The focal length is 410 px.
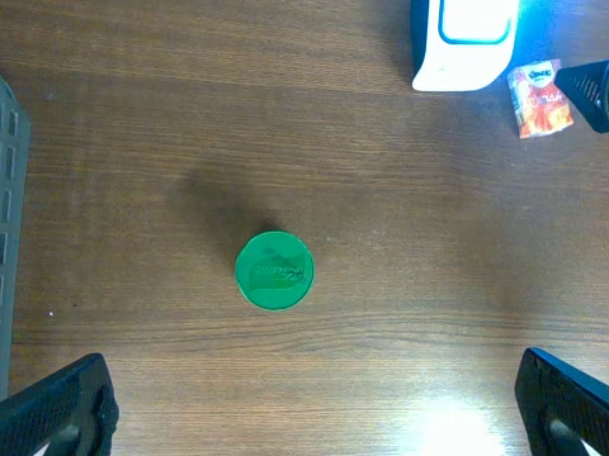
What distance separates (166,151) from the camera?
1.366 ft

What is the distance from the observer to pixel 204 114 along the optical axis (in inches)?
16.62

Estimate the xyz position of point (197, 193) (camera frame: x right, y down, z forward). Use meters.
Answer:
(-0.107, -0.035, 0.418)

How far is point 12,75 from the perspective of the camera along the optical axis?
0.40m

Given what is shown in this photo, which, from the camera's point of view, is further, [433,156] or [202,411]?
[433,156]

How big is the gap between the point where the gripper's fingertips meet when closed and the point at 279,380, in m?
0.35

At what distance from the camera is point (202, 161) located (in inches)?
16.53

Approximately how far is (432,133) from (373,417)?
0.31 meters

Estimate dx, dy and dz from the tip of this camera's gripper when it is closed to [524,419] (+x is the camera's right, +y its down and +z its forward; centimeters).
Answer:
(4.7, 0.9, -0.5)

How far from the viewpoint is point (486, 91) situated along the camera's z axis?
1.503 feet

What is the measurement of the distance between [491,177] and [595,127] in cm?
10.9

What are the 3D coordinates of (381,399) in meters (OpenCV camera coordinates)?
(0.081, 0.181, 0.431)

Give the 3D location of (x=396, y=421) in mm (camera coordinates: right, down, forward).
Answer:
(98, 205, 432)

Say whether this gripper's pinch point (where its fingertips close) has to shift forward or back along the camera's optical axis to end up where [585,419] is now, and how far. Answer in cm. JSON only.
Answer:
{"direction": "back", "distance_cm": 2.7}

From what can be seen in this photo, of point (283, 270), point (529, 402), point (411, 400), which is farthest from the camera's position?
point (411, 400)

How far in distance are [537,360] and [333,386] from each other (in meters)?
0.37

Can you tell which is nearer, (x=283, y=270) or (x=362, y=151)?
(x=283, y=270)

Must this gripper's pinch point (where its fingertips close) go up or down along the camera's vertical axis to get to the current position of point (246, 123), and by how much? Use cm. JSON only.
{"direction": "up", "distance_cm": 14.2}

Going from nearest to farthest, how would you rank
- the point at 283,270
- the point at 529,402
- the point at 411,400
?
the point at 529,402 < the point at 283,270 < the point at 411,400

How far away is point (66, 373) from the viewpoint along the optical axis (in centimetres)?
8.4

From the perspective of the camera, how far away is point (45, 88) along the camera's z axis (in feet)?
1.33

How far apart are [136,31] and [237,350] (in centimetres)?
33.8

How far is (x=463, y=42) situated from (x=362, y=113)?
118mm

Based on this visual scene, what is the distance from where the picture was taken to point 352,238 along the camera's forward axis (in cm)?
43.4

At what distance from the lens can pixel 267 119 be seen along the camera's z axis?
0.43 m

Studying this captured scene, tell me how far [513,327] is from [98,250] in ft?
1.46

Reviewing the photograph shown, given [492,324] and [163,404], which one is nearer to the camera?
[163,404]
